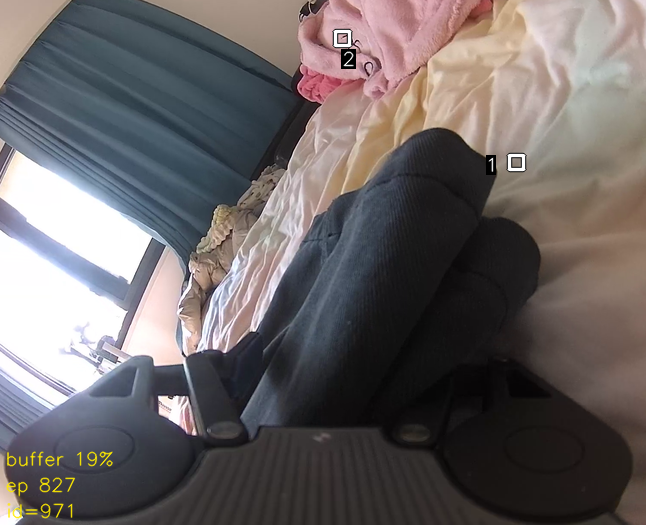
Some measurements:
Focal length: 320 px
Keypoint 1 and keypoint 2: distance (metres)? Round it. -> roughly 0.5 meters
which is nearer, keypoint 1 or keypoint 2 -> keypoint 1
